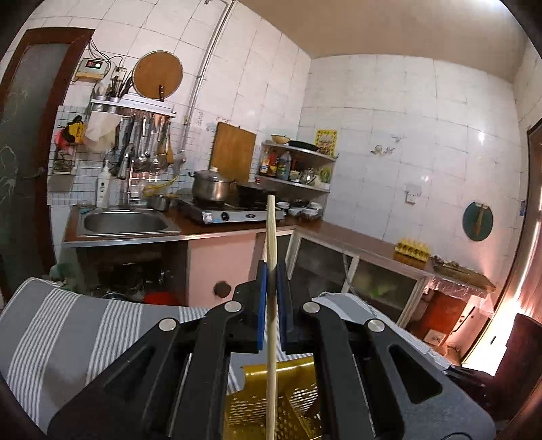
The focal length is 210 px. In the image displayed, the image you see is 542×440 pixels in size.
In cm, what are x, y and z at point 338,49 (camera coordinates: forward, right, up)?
(173.1, 77.1, 190.4)

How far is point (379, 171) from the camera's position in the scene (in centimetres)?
172.2

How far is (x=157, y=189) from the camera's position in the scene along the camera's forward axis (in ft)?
4.055

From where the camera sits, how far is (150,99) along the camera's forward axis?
3.349ft

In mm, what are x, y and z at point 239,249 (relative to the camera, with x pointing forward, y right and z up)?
(1306, -198, -210)

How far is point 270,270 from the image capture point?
115 mm

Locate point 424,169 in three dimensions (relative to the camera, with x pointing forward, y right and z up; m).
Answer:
(1.439, 1.343, 0.408)

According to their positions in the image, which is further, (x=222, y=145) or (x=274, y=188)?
(x=274, y=188)

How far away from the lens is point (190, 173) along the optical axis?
1.238 meters

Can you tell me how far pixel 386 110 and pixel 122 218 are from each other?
2286 mm

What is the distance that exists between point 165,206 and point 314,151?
136.8 cm

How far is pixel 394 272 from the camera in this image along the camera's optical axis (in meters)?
1.173

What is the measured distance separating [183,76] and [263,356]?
160.7cm

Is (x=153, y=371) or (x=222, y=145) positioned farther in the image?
(x=222, y=145)

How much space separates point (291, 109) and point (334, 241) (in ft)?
5.006

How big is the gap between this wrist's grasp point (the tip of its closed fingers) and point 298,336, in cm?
6.3

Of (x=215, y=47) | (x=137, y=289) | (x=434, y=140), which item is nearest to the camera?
(x=137, y=289)

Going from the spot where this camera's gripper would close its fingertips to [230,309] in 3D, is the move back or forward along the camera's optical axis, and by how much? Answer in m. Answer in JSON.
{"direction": "back", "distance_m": 0.051}

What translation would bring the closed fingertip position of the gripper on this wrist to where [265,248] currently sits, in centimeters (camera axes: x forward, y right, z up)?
(128.3, -3.8, -18.9)

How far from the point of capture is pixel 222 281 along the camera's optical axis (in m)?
1.268

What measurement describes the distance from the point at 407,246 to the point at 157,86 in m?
2.086

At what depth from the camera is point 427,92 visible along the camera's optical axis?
4.278 ft

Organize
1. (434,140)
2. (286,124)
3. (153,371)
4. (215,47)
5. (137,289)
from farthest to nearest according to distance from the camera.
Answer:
(286,124) > (434,140) > (215,47) > (137,289) > (153,371)

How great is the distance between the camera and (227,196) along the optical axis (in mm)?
1292

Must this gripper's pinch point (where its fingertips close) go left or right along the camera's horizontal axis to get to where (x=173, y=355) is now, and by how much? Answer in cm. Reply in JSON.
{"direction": "left", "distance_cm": 3.4}

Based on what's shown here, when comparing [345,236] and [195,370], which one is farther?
[345,236]

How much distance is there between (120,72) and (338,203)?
2.126 metres
